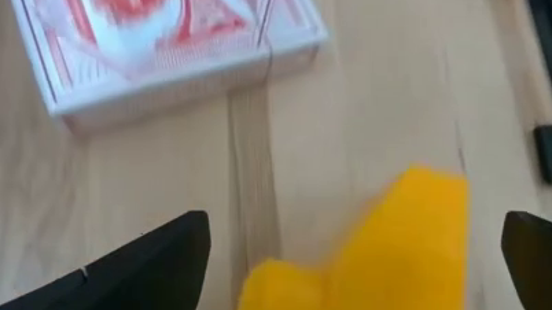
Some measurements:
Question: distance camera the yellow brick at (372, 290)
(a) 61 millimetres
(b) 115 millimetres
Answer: b

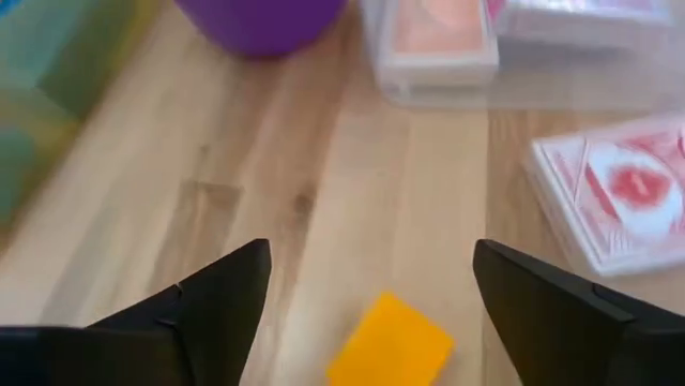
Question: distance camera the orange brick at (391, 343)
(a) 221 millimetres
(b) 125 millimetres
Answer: b

